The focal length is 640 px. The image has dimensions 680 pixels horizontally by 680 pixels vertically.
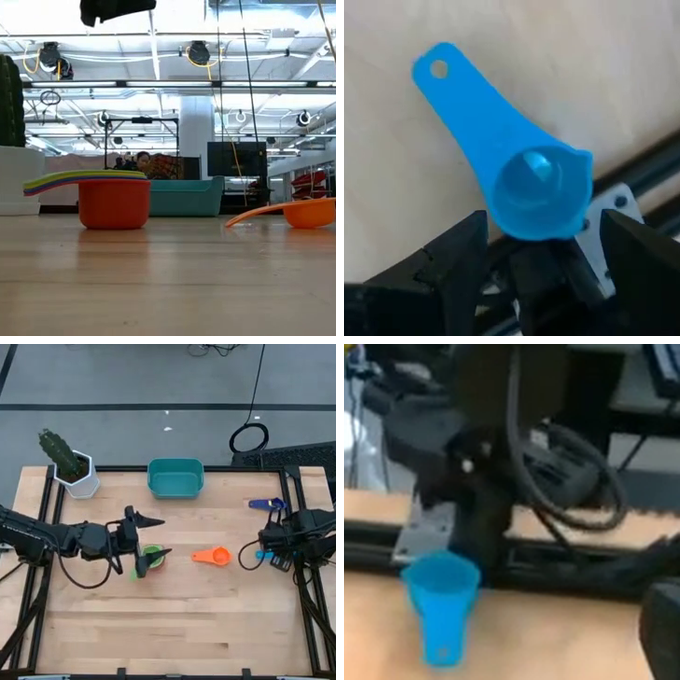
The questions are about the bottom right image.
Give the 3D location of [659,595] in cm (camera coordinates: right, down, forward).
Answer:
(2.3, 1.4, 11.1)

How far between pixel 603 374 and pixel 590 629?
1.527 ft

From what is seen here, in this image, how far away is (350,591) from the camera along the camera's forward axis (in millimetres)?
601

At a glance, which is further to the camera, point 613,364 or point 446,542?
point 613,364

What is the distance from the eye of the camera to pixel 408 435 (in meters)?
0.411

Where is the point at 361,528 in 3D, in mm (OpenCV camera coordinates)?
(-162, 18, 670)

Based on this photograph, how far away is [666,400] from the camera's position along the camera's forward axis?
95.9 centimetres

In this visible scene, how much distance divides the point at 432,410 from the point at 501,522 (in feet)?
0.701

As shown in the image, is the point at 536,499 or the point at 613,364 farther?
the point at 613,364

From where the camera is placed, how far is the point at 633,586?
2.065 ft

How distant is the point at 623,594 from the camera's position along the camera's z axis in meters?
0.630

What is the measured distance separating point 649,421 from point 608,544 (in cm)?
29.4

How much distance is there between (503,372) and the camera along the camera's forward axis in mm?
343

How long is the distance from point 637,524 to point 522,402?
1.420 feet

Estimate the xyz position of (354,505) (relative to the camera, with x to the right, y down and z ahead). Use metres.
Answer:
(-0.187, -0.009, 0.745)

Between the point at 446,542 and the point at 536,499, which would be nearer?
the point at 536,499

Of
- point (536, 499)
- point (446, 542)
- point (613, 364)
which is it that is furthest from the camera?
point (613, 364)

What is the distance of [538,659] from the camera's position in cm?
54.8

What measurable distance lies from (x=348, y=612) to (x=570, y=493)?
255 mm

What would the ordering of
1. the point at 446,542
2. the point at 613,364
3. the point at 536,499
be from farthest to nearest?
the point at 613,364 → the point at 446,542 → the point at 536,499

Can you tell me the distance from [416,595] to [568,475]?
194 millimetres

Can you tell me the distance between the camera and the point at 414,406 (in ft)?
1.415

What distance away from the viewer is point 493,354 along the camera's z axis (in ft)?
1.103
